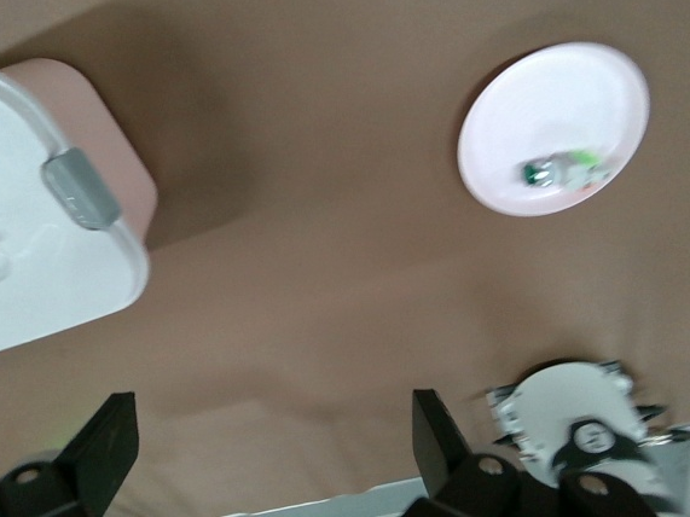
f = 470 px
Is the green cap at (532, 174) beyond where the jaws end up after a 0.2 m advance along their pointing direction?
Yes

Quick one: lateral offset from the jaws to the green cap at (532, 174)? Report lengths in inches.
Right: 10 in

